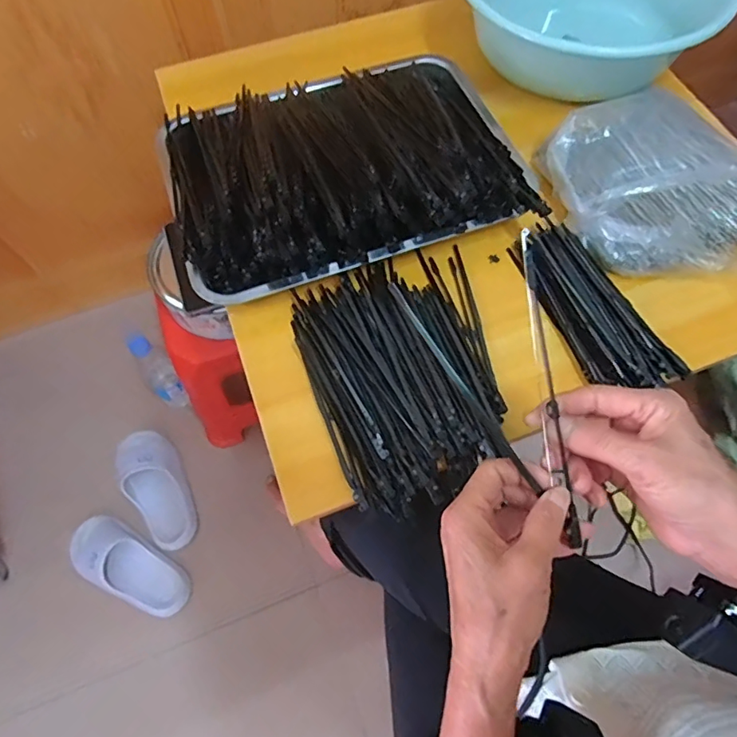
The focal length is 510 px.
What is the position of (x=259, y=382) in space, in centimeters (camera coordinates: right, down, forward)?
(-9.7, 1.2, 45.5)

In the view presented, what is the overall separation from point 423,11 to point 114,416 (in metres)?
1.037

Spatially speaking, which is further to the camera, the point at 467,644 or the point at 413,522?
the point at 413,522

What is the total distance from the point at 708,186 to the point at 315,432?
45.6 centimetres

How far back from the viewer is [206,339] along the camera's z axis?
0.747m

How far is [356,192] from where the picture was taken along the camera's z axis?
0.454 meters

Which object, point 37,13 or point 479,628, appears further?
point 37,13

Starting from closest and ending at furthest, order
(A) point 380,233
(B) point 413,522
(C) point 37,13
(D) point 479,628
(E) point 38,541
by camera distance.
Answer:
(D) point 479,628 → (B) point 413,522 → (A) point 380,233 → (C) point 37,13 → (E) point 38,541

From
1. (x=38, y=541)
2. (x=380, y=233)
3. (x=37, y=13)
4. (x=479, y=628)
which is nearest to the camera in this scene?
(x=479, y=628)

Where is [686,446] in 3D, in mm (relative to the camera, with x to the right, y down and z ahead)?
(171, 42, 274)

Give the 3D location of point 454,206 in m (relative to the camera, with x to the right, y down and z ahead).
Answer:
(0.076, -0.145, 0.454)

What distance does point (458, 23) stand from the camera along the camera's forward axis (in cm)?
64.7

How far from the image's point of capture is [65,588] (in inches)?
39.18

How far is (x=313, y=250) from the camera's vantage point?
0.447 metres

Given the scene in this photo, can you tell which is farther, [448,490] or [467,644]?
[448,490]

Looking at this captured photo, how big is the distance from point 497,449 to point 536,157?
0.344 metres

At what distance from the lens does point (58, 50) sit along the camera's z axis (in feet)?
2.223

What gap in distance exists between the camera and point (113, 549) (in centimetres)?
85.5

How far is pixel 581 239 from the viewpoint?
1.645 feet

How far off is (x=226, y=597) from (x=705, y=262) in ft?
2.733

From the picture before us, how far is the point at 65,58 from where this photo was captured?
68.8 cm

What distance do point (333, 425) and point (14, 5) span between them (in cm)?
66.2

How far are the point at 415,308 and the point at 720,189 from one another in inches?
12.97
